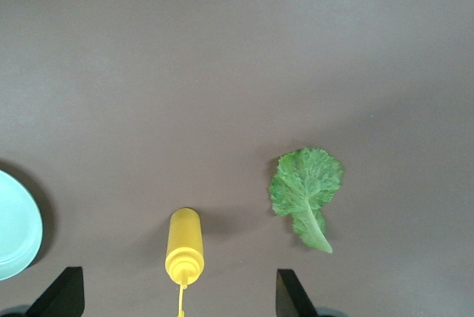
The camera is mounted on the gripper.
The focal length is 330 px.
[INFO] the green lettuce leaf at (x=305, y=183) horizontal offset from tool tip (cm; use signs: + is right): 17.0
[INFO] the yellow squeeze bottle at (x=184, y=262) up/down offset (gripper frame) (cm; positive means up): -9.1
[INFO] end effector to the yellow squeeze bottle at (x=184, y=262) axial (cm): 21.6
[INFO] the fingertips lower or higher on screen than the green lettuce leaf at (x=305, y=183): lower
